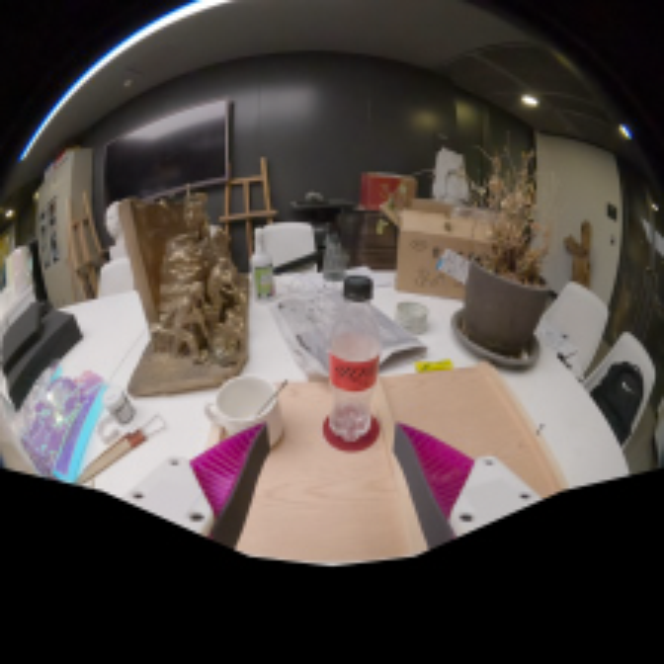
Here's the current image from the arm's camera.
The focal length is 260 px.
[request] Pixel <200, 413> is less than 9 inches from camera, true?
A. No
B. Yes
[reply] A
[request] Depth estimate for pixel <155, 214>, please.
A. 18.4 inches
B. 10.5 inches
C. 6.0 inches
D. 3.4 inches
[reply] A
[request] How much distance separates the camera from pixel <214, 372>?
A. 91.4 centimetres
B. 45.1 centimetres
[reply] B
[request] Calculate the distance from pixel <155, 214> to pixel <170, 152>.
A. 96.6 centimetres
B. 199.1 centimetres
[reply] B
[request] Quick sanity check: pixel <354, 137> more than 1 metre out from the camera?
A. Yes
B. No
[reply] A
